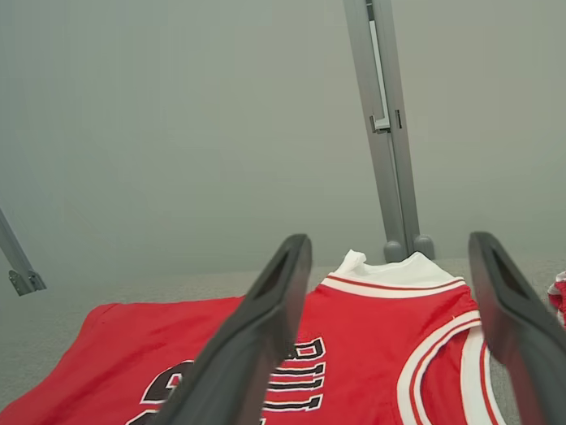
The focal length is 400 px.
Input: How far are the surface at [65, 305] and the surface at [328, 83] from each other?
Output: 512 millimetres
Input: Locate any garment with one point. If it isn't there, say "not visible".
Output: [343, 409]
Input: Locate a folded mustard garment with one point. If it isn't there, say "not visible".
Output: not visible
